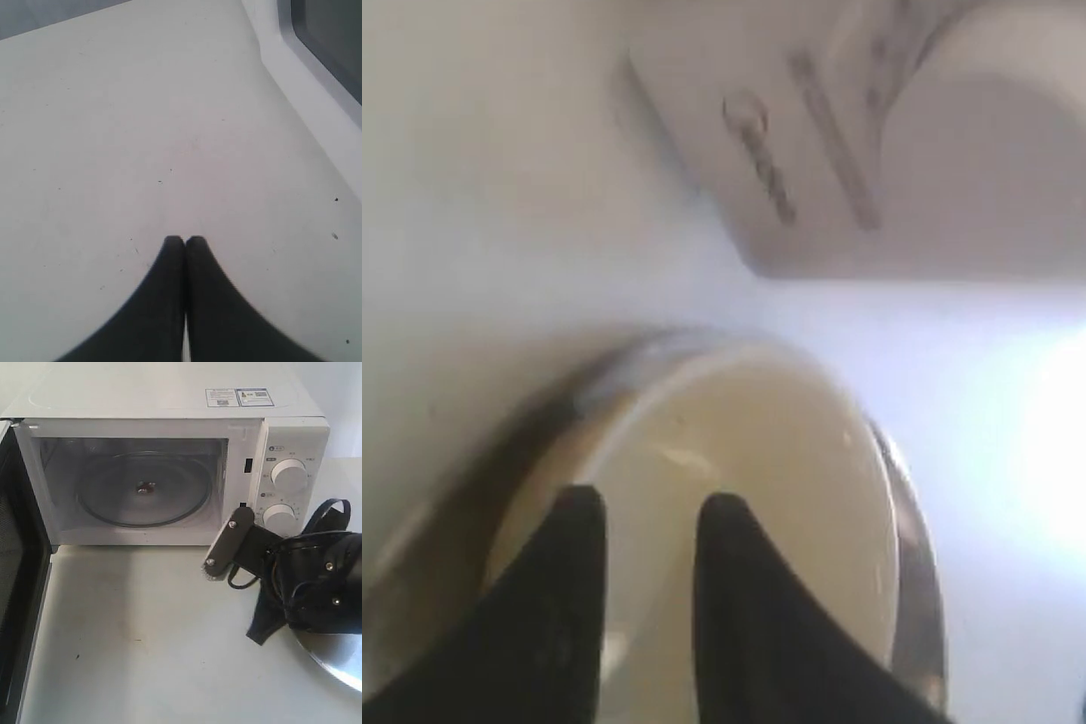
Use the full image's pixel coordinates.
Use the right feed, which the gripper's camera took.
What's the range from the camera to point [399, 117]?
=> around 177 mm
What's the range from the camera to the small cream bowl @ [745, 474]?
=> around 230 mm
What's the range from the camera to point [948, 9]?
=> around 141 mm
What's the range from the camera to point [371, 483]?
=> around 178 mm
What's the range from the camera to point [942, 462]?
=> around 320 mm
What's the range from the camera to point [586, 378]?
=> around 214 mm
